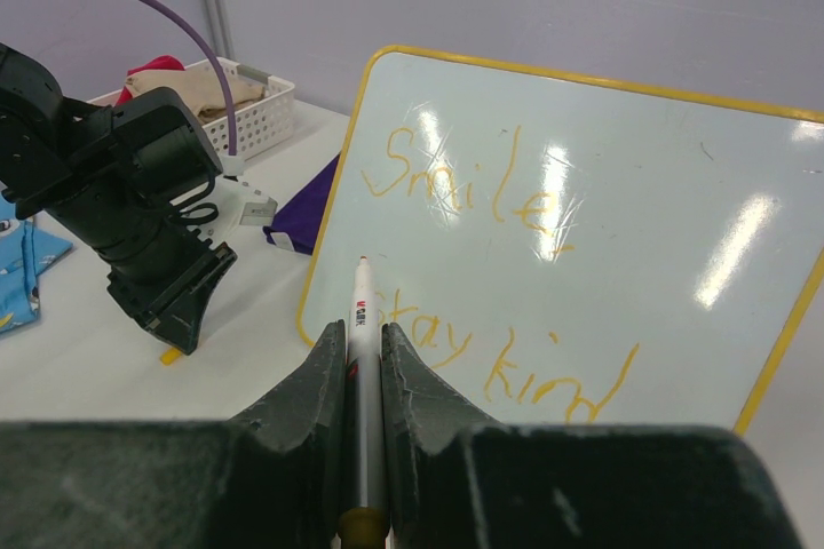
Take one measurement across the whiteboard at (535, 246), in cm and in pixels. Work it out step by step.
Actual size ≈ 35.1 cm
Endpoints: (325, 213), (814, 291)
Apparent size = √((814 - 325)² + (291 - 213)²) = 495 px
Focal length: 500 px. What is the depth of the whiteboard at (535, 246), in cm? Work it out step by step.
Distance from the camera = focal length × actual size / apparent size = 500 × 35.1 / 495 = 35.5 cm
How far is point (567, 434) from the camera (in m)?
0.03
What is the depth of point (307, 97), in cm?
91.6
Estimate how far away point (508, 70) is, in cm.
37.2
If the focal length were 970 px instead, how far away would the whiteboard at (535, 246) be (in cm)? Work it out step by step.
Distance from the camera = focal length × actual size / apparent size = 970 × 35.1 / 495 = 68.8 cm
